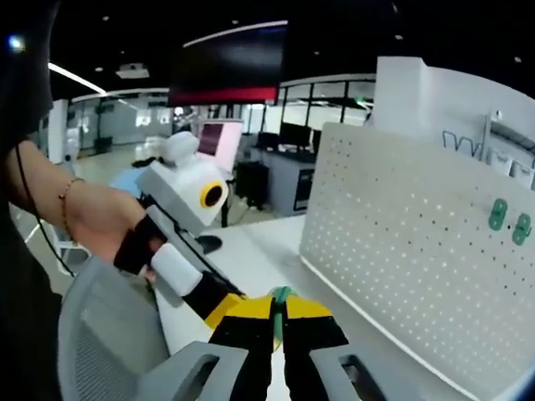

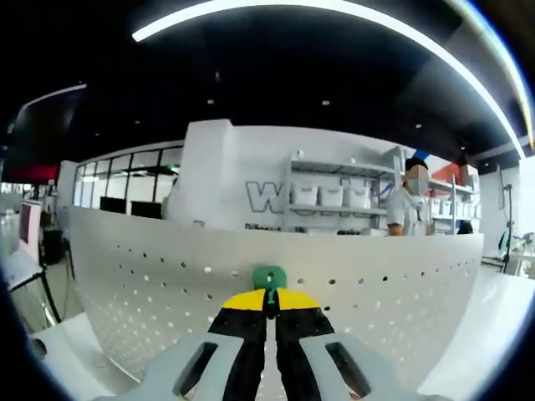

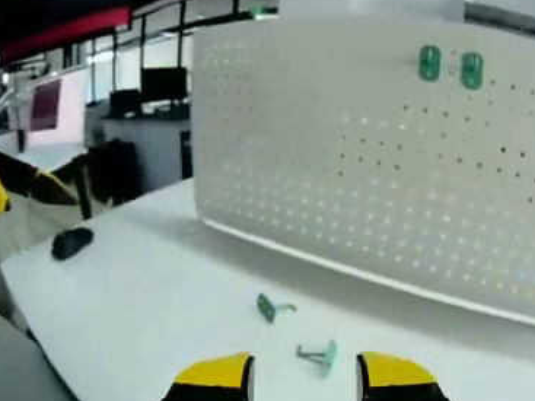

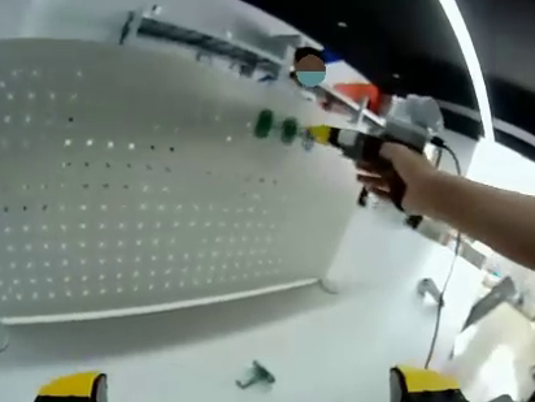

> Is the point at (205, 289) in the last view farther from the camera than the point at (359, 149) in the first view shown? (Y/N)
Y
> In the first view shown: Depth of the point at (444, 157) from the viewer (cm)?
about 19.9 centimeters
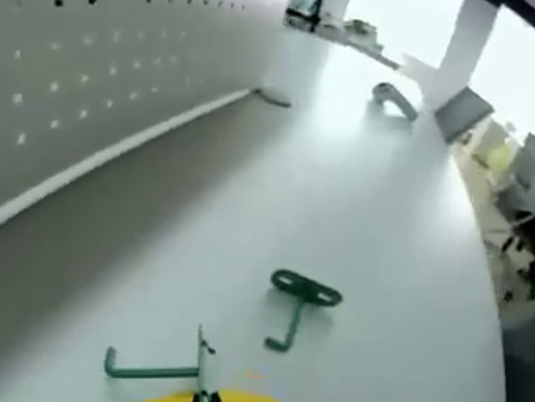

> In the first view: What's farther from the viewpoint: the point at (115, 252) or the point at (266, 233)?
the point at (266, 233)
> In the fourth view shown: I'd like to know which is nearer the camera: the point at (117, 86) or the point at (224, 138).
the point at (117, 86)
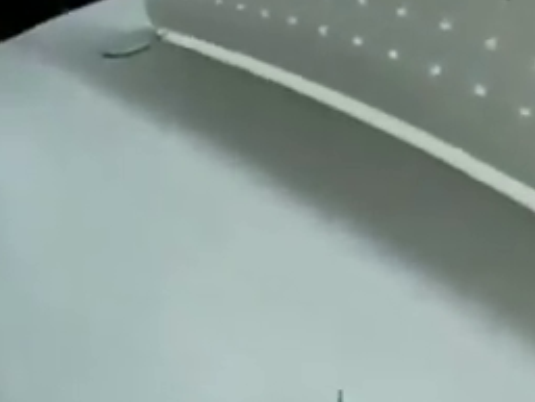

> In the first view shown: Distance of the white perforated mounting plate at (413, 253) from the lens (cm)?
about 25.5 centimeters
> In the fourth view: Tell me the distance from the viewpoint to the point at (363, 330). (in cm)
about 51.1 centimeters
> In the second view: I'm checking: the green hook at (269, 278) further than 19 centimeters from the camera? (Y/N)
N
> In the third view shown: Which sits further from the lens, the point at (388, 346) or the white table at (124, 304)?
the white table at (124, 304)
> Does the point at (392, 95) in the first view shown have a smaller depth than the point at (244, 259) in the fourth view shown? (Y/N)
N
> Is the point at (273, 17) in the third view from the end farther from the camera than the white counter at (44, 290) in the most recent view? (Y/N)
Y
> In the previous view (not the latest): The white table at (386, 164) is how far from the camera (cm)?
about 43.1 centimeters
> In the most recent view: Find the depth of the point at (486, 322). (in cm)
about 15.4 centimeters
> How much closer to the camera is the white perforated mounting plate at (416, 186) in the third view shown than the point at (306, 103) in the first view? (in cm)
399.4 centimeters
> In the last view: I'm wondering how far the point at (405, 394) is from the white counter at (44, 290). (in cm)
about 15.5 centimeters
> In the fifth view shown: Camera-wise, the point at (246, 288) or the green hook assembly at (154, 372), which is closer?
the green hook assembly at (154, 372)
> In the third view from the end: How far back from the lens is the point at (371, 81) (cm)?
about 424.8 centimeters
